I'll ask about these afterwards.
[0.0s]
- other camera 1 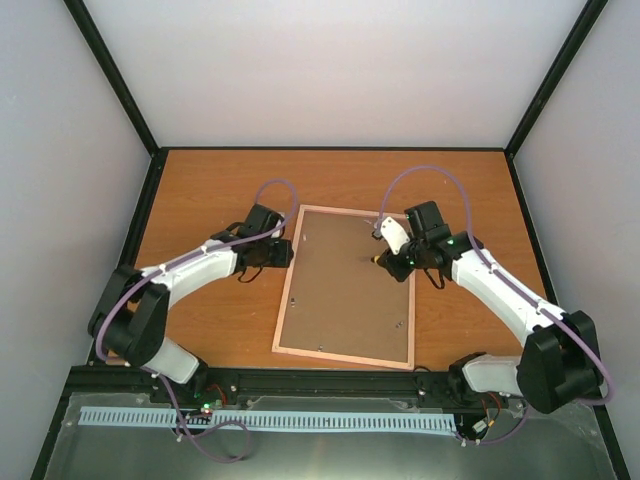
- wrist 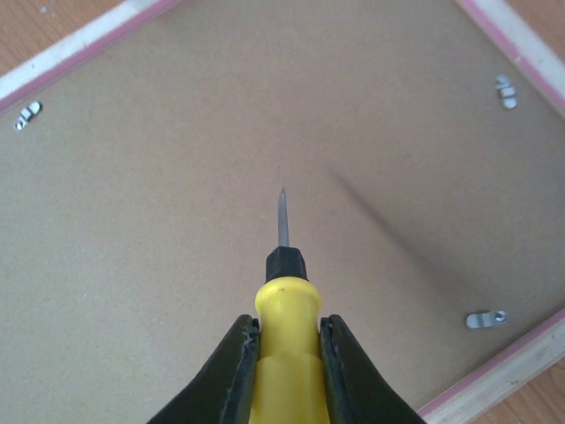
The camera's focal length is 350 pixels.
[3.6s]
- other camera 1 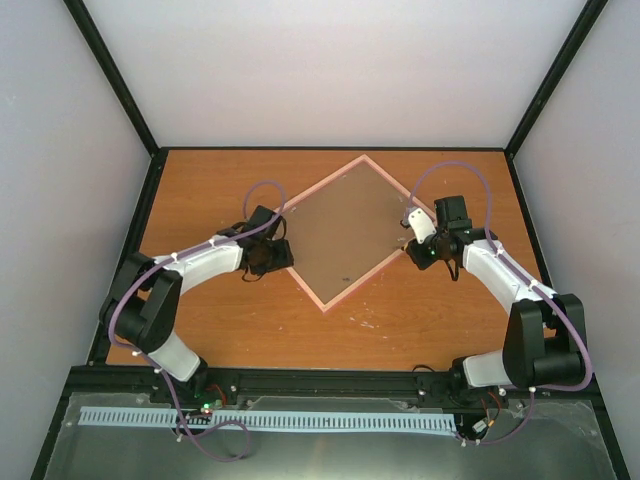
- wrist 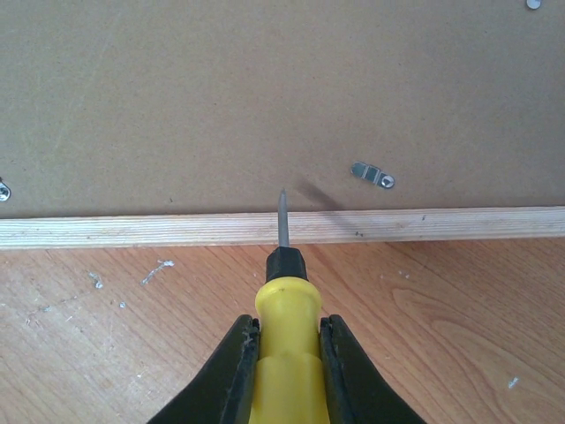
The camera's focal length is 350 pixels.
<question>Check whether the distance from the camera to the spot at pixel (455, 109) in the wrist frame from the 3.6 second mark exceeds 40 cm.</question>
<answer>no</answer>
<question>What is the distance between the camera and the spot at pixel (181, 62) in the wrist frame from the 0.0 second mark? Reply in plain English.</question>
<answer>The z-distance from the camera to the spot at pixel (181, 62) in the wrist frame from the 0.0 second mark is 23.9 cm.</answer>
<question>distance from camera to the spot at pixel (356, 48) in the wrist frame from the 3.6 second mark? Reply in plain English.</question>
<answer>The photo places the spot at pixel (356, 48) in the wrist frame from the 3.6 second mark at a depth of 19.7 cm.</answer>
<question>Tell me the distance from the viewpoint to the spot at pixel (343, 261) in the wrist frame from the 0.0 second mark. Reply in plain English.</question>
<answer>The spot at pixel (343, 261) in the wrist frame from the 0.0 second mark sits 21.6 cm from the camera.</answer>
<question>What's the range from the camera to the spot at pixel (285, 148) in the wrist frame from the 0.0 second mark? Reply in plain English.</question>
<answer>From the look of it, the spot at pixel (285, 148) in the wrist frame from the 0.0 second mark is 22.7 cm from the camera.</answer>
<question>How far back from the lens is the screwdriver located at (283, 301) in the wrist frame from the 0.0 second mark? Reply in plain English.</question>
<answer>Relative to the camera, the screwdriver located at (283, 301) in the wrist frame from the 0.0 second mark sits at a depth of 9.3 cm.</answer>
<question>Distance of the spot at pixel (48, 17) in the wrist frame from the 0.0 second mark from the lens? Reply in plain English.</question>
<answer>The spot at pixel (48, 17) in the wrist frame from the 0.0 second mark lies at roughly 26.3 cm from the camera.</answer>
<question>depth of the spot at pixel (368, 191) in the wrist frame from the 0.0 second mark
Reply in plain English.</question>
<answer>The spot at pixel (368, 191) in the wrist frame from the 0.0 second mark has a depth from the camera of 22.2 cm.</answer>
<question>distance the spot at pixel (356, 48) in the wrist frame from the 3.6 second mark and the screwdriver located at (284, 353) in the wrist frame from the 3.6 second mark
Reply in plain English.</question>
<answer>In the real scene, the spot at pixel (356, 48) in the wrist frame from the 3.6 second mark and the screwdriver located at (284, 353) in the wrist frame from the 3.6 second mark are separated by 18.1 cm, point to point.</answer>
